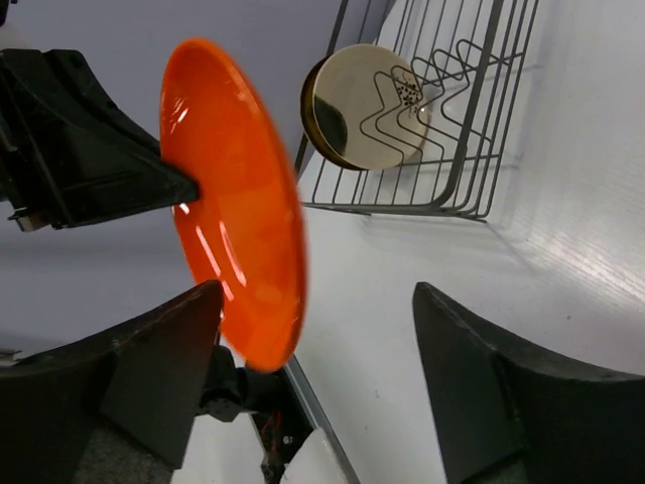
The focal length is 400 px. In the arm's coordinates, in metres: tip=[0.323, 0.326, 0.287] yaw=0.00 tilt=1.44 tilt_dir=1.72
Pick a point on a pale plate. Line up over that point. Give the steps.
Pale plate: at (365, 106)
Where the gripper would land: (315, 289)
Error right in the picture ~ -0.124 m (as if seen from straight overhead; perspective puts the point's pixel right of the landing spot)
Error up in the picture ~ 0.313 m
Picture right, in the arm's axes = (cos(yaw), sin(yaw)) = (cos(0.00), sin(0.00)) = (1.000, 0.000)
Picture up, in the arm's axes = (-sin(yaw), cos(yaw)) = (0.000, 1.000)
Move = error right * picture right + error up * picture up = -0.124 * (1.000, 0.000) + 0.313 * (0.000, 1.000) = (-0.124, 0.313) m
Goal = tip + move = (0.323, 0.326) + (-0.124, 0.313) = (0.199, 0.639) m
Distance to move = sqrt((-0.124)**2 + 0.313**2) = 0.337 m
Already lined up (within 0.02 m)? 0.337 >= 0.02, so no
